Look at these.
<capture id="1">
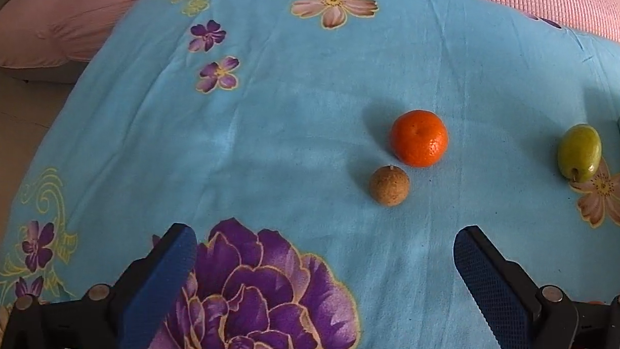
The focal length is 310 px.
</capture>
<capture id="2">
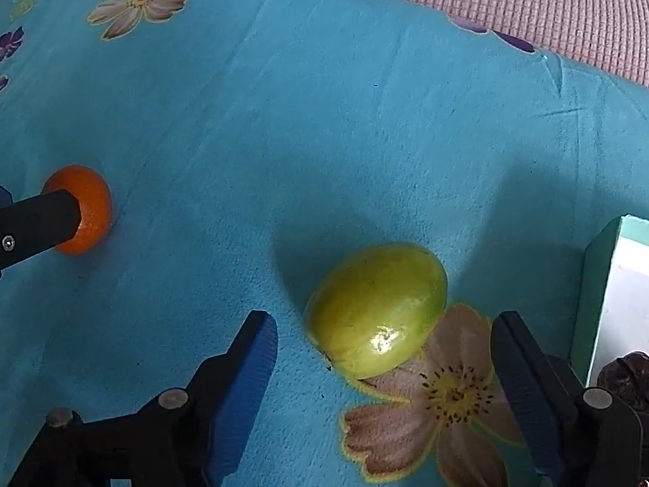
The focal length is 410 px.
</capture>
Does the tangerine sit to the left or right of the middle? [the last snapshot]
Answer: left
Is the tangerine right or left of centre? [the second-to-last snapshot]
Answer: right
